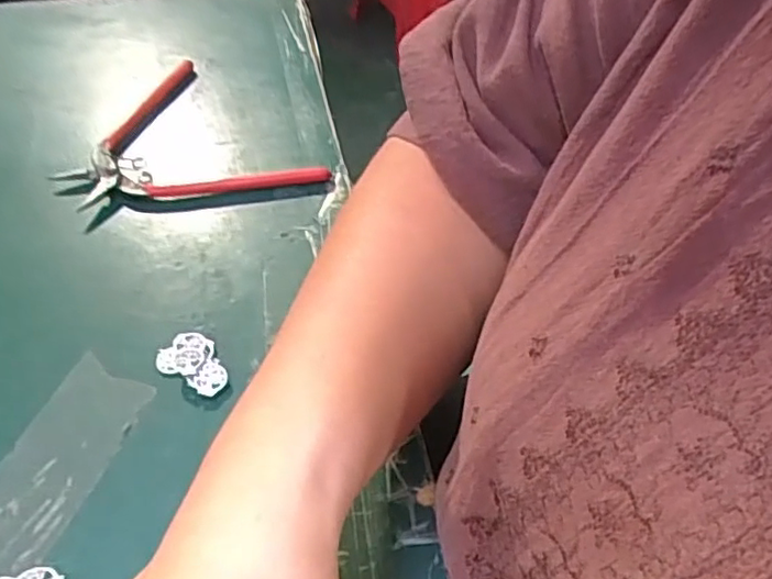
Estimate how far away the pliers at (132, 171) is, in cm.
41.3
